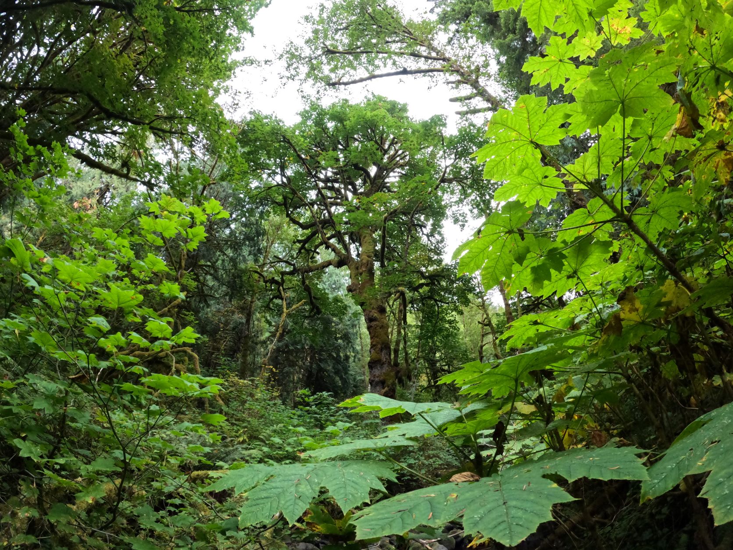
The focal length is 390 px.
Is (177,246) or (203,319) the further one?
(203,319)

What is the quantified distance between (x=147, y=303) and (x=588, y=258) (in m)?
8.62

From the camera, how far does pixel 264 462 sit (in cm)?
450

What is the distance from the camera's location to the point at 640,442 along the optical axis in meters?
1.63

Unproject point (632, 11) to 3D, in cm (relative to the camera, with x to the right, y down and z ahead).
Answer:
(354, -350, 520)

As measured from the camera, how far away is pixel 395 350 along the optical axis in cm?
825

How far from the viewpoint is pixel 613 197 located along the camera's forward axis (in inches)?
41.9

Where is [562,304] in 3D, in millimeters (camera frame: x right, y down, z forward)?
(1067, 159, 2133)

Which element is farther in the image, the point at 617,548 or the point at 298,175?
the point at 298,175

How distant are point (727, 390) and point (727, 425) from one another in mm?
559

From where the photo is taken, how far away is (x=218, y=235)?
12.6m

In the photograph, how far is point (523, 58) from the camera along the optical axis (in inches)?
327

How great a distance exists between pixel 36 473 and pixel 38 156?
2.12 m

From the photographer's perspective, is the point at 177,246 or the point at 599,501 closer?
the point at 599,501

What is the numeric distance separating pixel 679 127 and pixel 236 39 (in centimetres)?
755

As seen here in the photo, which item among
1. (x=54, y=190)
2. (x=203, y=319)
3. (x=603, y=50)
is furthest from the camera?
(x=203, y=319)

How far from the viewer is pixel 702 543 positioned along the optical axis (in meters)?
1.10

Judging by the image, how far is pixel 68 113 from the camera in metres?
5.23

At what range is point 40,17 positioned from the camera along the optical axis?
449 cm

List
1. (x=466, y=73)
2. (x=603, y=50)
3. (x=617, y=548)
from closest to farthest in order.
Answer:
(x=617, y=548) → (x=603, y=50) → (x=466, y=73)

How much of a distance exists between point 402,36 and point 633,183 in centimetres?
1225

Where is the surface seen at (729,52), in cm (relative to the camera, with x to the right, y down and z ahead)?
(95, -58, 103)

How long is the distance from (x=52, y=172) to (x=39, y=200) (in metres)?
0.38
